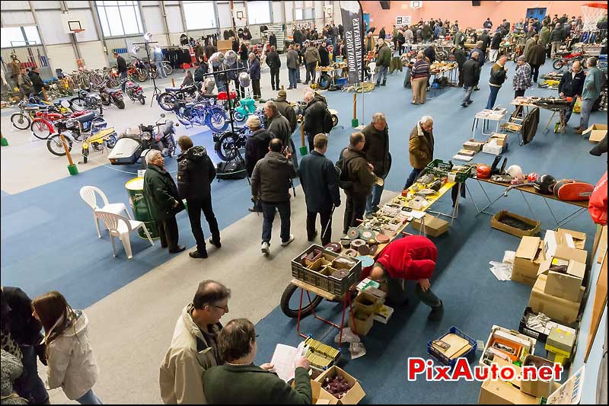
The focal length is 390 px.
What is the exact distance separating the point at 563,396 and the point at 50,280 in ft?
17.6

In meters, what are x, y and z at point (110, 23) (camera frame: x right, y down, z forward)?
(-8.48, -7.83, 17.11)

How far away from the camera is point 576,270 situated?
3.68 meters

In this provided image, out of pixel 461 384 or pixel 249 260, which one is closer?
pixel 461 384

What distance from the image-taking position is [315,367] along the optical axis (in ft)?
11.0

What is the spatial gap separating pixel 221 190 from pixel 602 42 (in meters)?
15.3

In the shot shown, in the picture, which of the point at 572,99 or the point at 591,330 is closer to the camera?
the point at 591,330

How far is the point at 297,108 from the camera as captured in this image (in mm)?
8789

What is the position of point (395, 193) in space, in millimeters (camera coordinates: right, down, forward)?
(1504, -151, 6461)

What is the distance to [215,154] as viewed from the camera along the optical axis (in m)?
8.66

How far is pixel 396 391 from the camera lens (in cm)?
321

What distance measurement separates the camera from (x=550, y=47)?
17.6 meters

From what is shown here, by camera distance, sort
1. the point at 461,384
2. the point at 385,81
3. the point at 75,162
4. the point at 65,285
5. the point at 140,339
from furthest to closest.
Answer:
the point at 385,81, the point at 75,162, the point at 65,285, the point at 140,339, the point at 461,384

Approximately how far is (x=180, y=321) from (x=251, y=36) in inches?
963

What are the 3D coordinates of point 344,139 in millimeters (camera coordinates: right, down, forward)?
(932, -1491, 9117)

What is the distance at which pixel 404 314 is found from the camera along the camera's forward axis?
4043 mm

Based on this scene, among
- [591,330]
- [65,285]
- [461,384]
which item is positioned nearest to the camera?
[591,330]

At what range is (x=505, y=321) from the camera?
3875 millimetres

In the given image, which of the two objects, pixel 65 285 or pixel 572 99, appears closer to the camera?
pixel 65 285

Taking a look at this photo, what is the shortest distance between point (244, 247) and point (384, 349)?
2.41 meters

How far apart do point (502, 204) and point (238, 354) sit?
524 cm

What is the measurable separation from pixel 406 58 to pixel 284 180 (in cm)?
1411

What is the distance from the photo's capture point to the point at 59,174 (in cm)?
798
